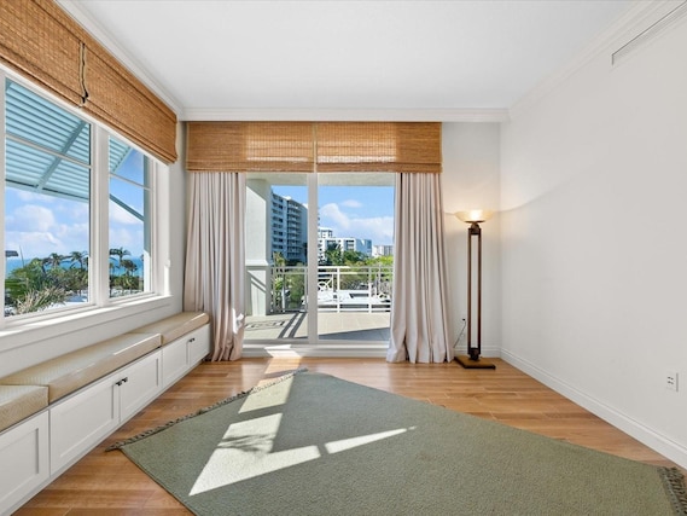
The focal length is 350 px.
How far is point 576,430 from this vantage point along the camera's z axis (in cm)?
232

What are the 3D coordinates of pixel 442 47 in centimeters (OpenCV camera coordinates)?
(74, -158, 265)

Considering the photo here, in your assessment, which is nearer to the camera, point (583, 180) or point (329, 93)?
point (583, 180)

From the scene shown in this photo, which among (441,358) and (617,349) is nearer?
(617,349)

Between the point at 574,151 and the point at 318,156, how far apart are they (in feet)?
7.93

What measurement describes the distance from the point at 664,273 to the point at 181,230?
4.16 meters

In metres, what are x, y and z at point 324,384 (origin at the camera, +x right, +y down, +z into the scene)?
(-0.17, 1.11, 3.09)

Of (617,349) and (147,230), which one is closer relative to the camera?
(617,349)

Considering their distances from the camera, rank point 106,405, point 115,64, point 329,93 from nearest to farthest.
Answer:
point 106,405
point 115,64
point 329,93

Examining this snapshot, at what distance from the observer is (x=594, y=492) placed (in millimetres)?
1684

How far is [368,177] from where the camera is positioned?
4.11 meters

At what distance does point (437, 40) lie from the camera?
2.56 m

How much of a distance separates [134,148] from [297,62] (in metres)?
1.64

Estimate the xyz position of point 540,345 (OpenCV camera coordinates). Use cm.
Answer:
(183, 81, 326)

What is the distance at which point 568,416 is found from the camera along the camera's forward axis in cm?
254

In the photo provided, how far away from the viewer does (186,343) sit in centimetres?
333

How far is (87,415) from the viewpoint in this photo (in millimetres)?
2002

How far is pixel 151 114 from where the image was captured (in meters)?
3.18

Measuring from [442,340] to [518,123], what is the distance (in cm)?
240

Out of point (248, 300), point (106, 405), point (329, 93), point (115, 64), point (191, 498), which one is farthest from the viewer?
point (248, 300)

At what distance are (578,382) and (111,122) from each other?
13.4 feet

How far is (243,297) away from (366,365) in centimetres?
157

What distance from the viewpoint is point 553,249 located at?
3072mm
